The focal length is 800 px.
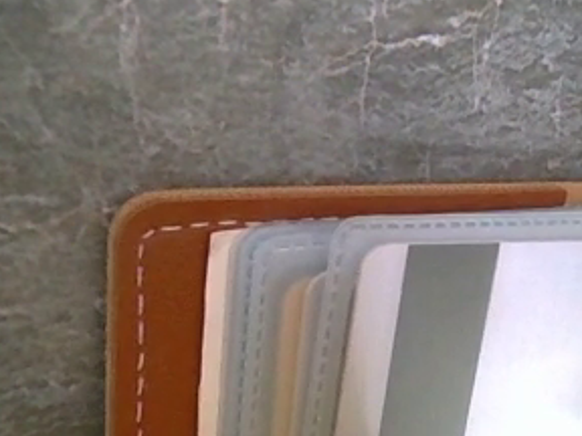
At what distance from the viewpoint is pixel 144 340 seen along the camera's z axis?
0.084m

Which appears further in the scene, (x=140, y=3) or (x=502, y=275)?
(x=502, y=275)

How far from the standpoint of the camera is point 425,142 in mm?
93

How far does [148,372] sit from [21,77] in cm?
3.3

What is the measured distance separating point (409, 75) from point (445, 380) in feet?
0.123

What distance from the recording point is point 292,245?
0.280 feet

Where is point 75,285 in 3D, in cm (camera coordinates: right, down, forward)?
(-2.1, 0.7, 8.2)

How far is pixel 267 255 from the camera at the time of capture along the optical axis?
8.5cm

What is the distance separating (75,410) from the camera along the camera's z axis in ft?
0.282

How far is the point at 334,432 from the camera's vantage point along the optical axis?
9.3 centimetres

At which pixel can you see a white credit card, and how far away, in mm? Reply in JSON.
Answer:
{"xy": [544, 348], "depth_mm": 102}

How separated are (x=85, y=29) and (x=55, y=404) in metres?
0.039

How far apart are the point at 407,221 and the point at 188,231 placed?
25 mm

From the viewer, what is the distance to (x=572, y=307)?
10.2 centimetres

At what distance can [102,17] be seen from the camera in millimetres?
74

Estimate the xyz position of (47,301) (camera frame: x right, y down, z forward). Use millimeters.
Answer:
(-24, 8, 81)
